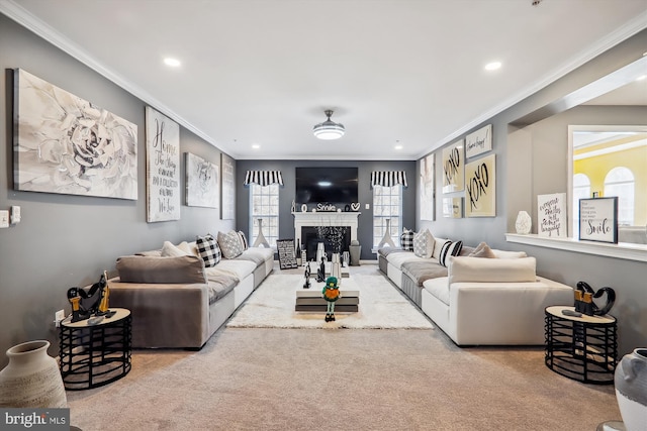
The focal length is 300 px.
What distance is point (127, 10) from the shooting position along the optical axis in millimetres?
2092

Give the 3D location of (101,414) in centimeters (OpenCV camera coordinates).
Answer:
(-137, 123, 185)

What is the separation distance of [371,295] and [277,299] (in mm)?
1425

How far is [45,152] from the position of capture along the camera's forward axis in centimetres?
234

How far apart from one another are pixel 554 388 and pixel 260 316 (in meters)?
2.83

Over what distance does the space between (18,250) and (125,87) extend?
1996 mm

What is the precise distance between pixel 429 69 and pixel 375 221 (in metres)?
5.13

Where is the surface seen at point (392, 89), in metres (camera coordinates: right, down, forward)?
(0.79, -1.44, 3.43)

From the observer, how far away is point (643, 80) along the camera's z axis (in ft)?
10.3

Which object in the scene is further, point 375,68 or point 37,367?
point 375,68

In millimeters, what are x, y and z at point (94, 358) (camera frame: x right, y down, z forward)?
(-1927, 1208, 2525)

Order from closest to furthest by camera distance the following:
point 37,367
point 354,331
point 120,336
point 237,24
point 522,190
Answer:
point 37,367 < point 237,24 < point 120,336 < point 354,331 < point 522,190

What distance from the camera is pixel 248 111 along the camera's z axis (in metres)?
4.22

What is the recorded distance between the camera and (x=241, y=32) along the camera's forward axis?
2.35m

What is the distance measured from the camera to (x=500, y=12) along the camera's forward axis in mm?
2104

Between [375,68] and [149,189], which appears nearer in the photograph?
[375,68]

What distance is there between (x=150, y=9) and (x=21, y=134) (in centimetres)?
129

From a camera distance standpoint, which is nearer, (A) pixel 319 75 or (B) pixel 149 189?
(A) pixel 319 75

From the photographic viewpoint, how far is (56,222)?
8.14ft

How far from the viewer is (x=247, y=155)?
7.43m

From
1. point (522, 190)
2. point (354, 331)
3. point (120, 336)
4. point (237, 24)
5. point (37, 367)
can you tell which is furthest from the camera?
point (522, 190)

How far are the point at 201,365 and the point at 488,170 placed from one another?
165 inches

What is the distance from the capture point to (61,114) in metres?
2.47
